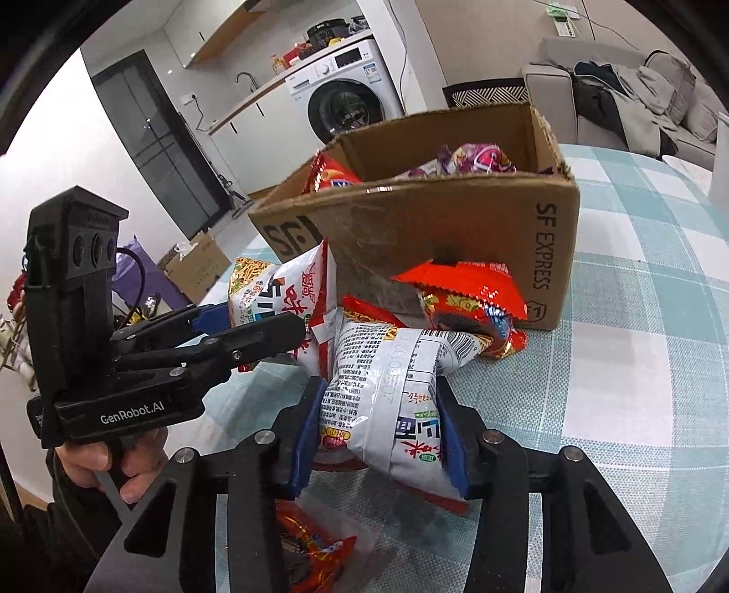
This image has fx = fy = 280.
Q: Do you think point 569,426 or point 226,198 is closer to the camera?
[A] point 569,426
[B] point 226,198
A: [A]
Q: Is point 575,377 or point 256,193 the nearer one?
[A] point 256,193
[B] point 575,377
A: [B]
Q: What's the depth of point 503,373 in this frame?
[A] 0.154 metres
[B] 0.289 metres
A: [A]
Q: Camera-to-point 419,252 range?
[A] 0.553 metres
[B] 0.353 metres
[C] 0.144 metres
[D] 0.226 metres
A: [C]
Q: Taking 0.3 metres as the threshold, is point 370,273 beyond it from the camera?
[A] Yes
[B] No
A: [B]
